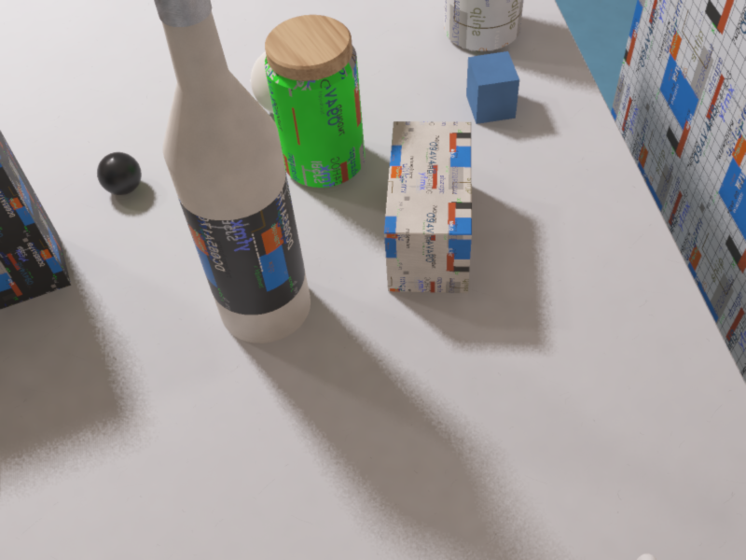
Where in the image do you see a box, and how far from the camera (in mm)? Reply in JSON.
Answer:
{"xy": [429, 207], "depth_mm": 637}

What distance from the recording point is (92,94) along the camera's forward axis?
2.819 ft

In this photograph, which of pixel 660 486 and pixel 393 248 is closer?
pixel 660 486

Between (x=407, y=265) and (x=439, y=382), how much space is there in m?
0.096

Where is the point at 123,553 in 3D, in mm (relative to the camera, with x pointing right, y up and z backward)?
(-171, -188, -561)

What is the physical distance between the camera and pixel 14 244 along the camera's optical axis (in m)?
0.647

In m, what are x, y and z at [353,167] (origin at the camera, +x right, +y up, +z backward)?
(-0.018, 0.103, -0.751)

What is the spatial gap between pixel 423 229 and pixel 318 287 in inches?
4.61

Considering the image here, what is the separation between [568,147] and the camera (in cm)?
77.5

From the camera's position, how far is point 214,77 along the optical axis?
0.479 meters

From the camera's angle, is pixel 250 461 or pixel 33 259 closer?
pixel 250 461

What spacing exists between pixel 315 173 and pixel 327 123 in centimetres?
5.9

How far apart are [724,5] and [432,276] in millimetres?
686

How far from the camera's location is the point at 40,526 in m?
0.576

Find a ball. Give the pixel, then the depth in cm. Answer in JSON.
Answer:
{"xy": [118, 173], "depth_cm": 73.8}

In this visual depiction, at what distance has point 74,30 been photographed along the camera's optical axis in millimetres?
930

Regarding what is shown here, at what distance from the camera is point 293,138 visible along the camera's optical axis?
711 mm

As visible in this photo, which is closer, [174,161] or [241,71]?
[174,161]

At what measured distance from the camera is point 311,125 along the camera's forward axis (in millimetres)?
692
